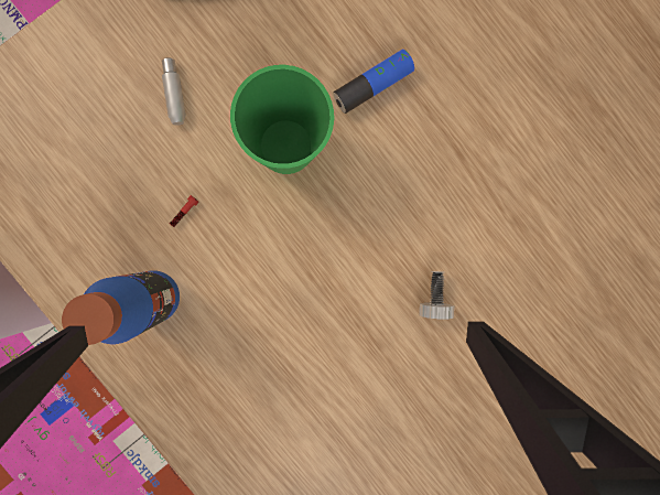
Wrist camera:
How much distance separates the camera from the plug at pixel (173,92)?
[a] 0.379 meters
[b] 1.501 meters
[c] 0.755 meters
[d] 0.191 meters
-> a
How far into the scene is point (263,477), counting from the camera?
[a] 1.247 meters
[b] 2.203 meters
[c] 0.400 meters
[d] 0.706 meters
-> c
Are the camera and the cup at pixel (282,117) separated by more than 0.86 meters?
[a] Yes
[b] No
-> b
